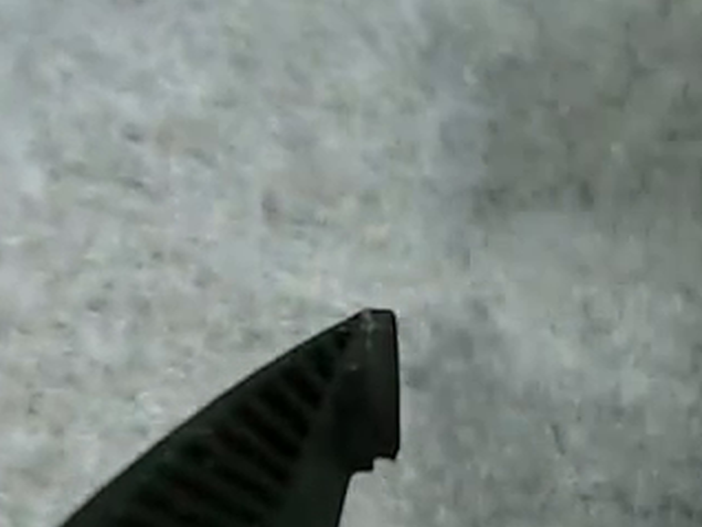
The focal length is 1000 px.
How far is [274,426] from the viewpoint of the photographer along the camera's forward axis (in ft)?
0.360

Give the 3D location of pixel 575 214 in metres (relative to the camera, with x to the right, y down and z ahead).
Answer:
(0.031, -0.007, 0.137)

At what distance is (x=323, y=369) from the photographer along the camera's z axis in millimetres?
120

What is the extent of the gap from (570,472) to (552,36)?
0.069m

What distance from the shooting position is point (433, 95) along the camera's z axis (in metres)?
0.130

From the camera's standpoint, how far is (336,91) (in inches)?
5.15

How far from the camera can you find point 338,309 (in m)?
0.146

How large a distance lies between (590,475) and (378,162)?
61mm

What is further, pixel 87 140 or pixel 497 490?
pixel 497 490

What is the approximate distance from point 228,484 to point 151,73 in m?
0.057

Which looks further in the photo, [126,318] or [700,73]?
[126,318]

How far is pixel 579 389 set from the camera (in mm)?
150

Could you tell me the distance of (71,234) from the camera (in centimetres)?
14.3

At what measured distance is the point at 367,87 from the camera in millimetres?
130

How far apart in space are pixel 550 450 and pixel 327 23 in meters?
0.074

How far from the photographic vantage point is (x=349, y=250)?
0.464 feet

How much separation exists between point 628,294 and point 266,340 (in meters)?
0.053

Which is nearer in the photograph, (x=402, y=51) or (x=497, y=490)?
(x=402, y=51)

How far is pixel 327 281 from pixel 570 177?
3.7 cm

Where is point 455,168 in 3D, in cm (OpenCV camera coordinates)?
(1.4, -1.3, 13.5)

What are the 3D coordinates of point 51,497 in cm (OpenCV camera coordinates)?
(-4.6, 3.6, 16.5)
